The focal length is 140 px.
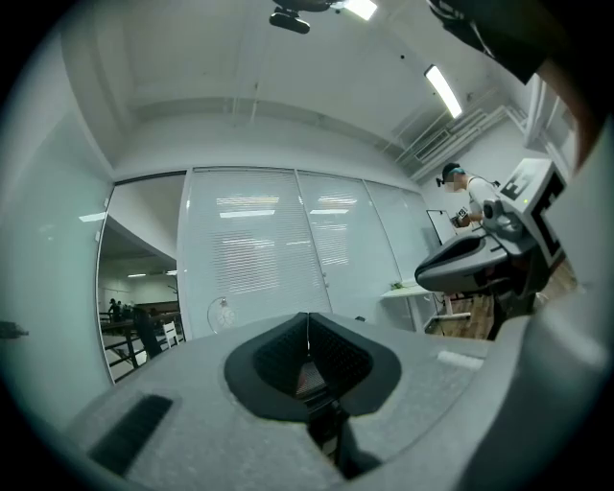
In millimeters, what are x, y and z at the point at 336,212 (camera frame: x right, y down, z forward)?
(303, -342, 1472)

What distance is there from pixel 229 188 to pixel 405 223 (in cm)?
233.5

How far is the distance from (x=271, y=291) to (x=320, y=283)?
0.410 m

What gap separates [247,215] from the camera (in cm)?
114.0

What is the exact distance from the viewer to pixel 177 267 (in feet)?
2.785

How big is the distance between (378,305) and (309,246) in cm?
91.8

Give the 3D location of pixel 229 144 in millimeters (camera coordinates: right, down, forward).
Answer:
(-836, -1091, 1268)

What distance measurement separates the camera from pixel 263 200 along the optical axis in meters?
1.229

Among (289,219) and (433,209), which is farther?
(433,209)

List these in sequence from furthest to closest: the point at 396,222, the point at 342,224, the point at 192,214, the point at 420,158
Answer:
the point at 420,158
the point at 396,222
the point at 342,224
the point at 192,214

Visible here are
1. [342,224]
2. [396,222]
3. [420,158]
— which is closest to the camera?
[342,224]

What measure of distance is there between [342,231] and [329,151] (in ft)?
3.980

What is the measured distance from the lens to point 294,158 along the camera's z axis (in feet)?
4.941

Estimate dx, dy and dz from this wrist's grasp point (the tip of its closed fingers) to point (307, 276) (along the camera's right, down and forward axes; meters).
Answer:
(-0.006, 0.203, 1.044)

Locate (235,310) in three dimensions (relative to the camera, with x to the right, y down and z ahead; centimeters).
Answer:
(-49.9, 45.5, 90.0)

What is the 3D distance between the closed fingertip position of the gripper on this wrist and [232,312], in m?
1.027

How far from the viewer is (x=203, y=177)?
1090 millimetres

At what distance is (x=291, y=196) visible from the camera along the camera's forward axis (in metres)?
1.343

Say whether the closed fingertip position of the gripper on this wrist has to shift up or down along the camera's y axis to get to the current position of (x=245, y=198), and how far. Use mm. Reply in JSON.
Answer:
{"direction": "up", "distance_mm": 457}

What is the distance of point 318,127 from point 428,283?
2.638 meters

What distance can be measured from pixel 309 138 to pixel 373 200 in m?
1.237

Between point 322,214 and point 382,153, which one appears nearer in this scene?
point 322,214

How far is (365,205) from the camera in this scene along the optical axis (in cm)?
168.9

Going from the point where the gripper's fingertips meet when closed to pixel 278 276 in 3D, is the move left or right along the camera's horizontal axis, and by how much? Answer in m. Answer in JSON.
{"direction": "left", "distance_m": 0.226}

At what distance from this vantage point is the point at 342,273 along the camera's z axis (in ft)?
4.164

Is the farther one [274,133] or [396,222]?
[396,222]

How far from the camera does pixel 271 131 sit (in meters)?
1.537
